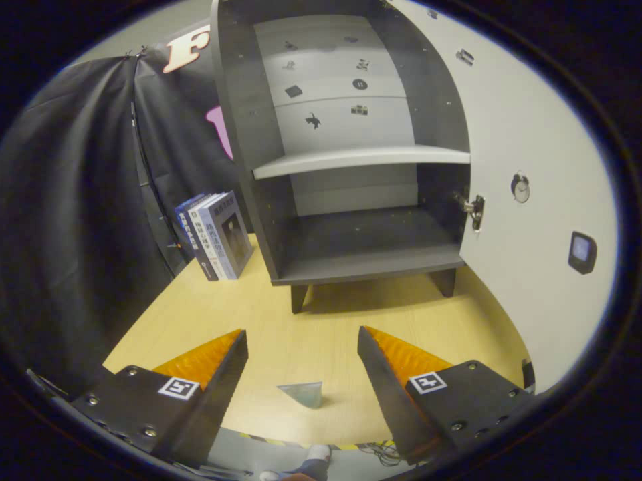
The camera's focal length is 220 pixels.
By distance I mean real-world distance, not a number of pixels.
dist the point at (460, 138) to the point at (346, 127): 11.3 inches
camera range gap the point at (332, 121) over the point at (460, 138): 7.3 inches
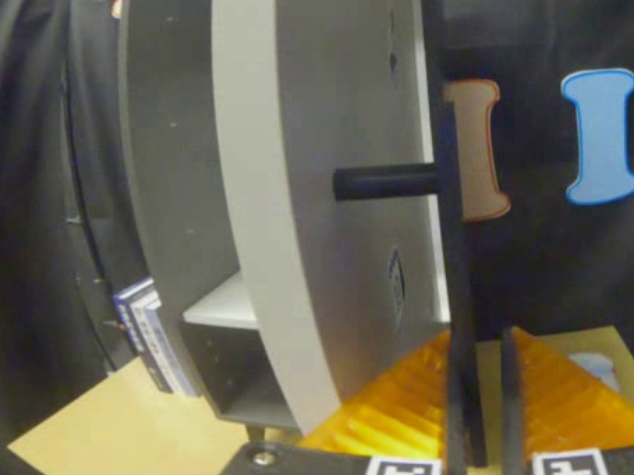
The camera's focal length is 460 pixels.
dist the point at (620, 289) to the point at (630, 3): 28.5 inches
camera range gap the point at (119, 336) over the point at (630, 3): 23.4 inches
